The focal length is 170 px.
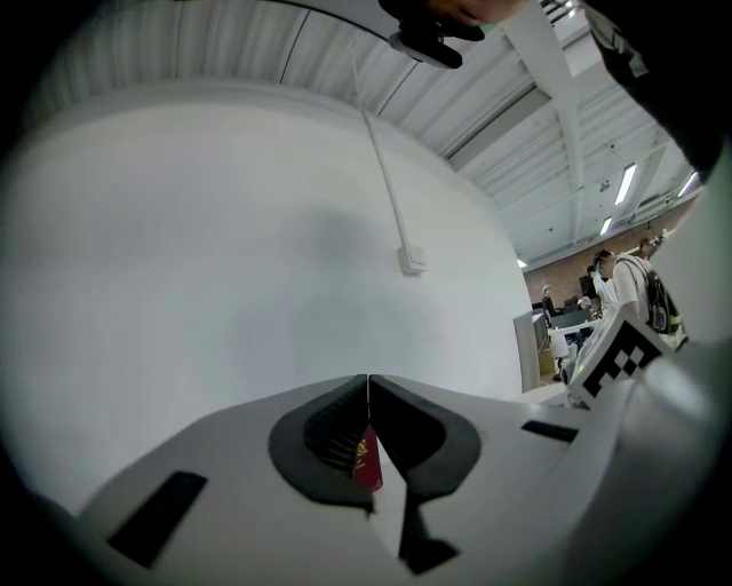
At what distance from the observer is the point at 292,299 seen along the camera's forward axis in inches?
13.73

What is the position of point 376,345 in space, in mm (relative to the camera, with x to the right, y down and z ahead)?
(22, 134, 422)

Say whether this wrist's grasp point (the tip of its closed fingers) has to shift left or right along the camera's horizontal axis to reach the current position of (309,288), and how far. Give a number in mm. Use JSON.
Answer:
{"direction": "left", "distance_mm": 139}

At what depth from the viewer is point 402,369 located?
44.0 cm

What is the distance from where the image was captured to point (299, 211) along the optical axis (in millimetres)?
410

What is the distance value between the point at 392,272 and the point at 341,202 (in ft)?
0.888

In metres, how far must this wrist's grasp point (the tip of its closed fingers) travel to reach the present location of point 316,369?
0.274

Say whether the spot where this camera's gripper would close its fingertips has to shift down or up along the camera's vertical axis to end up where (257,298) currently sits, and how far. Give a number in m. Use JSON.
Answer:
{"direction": "up", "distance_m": 0.041}

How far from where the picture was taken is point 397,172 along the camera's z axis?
28.45 inches

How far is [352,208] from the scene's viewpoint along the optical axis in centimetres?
50.7

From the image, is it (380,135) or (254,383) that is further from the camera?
(380,135)

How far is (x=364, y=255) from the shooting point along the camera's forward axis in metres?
0.477

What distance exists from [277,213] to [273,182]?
0.364ft

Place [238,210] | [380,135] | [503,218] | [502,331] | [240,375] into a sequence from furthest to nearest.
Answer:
[503,218]
[502,331]
[380,135]
[238,210]
[240,375]

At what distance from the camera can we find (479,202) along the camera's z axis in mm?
1392

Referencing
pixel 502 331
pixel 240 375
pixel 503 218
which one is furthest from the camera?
pixel 503 218

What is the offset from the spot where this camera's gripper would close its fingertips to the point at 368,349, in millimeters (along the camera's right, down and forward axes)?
(-6, 88, 298)

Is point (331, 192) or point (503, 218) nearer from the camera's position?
point (331, 192)

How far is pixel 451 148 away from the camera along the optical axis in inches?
46.66

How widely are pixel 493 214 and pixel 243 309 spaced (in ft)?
7.411

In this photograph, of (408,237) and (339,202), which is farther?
(408,237)

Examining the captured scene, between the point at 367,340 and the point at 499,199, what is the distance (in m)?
2.490

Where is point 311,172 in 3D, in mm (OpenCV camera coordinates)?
(-177, -378, 467)

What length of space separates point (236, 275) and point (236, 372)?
0.190 meters

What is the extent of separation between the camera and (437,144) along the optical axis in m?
1.161

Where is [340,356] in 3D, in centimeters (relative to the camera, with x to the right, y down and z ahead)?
(-6.2, 14.4, 36.7)

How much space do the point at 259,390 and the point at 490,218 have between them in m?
2.037
